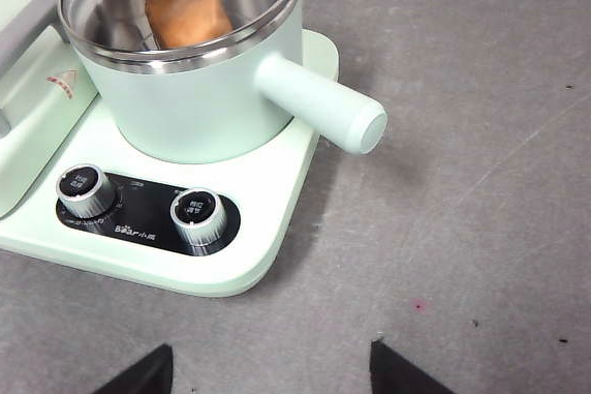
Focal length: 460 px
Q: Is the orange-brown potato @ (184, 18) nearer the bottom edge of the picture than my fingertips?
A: no
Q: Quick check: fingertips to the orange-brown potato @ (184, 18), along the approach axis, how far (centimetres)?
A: 22.5 cm
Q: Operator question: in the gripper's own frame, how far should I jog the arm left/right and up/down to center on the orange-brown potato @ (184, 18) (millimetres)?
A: left 54 mm, up 100 mm
